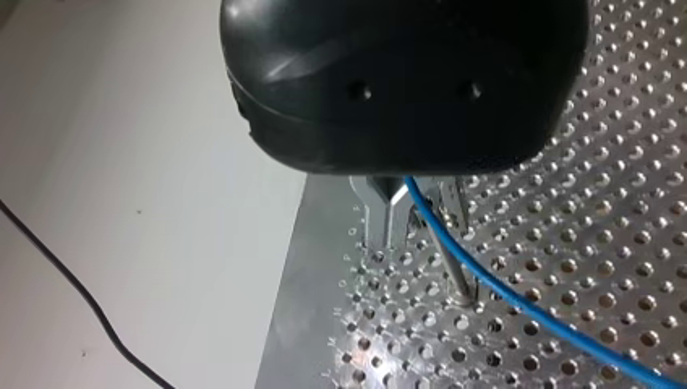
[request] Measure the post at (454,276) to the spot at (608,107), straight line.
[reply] 16.2 cm
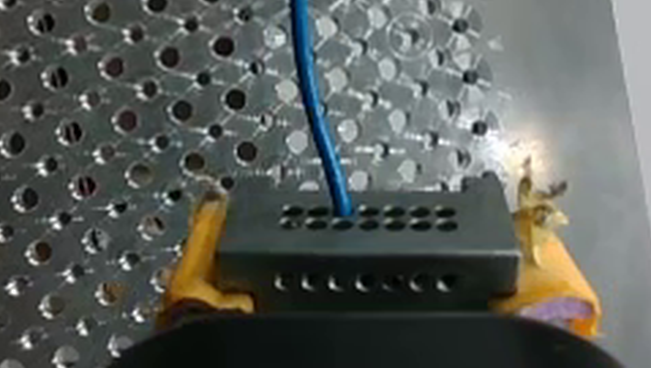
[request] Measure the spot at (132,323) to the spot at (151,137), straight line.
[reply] 7.0 cm
